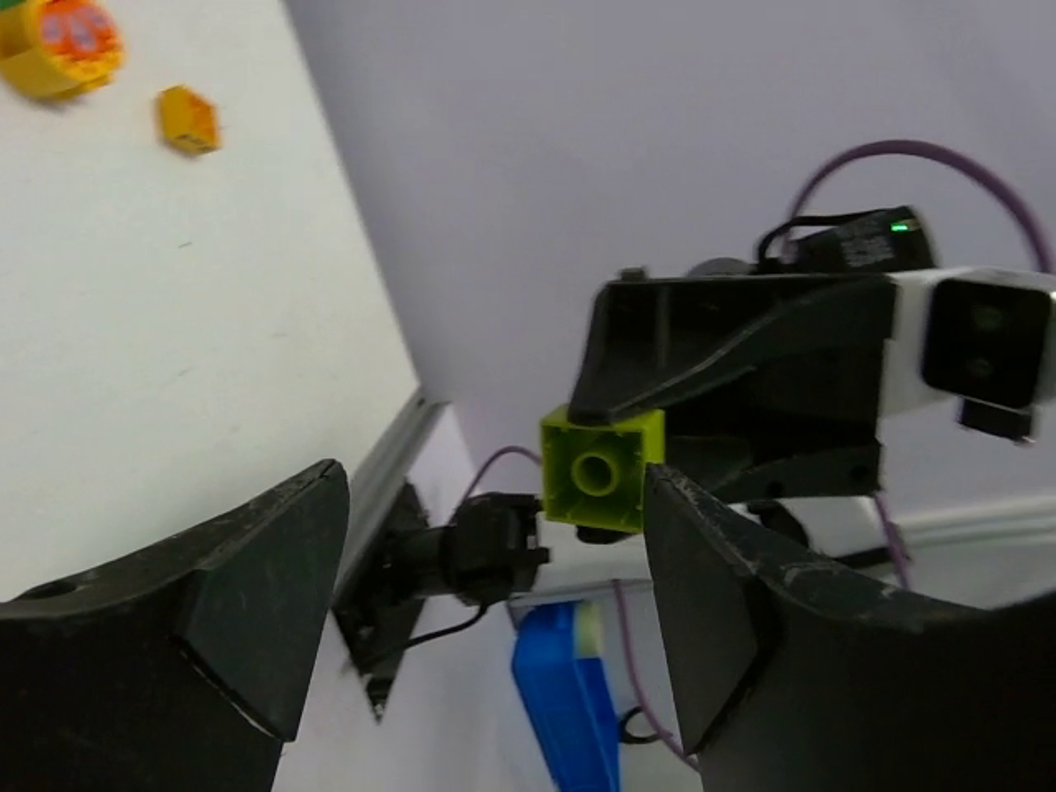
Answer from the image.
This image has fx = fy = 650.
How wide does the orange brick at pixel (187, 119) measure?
4 cm.
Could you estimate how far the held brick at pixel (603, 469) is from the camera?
20 cm.
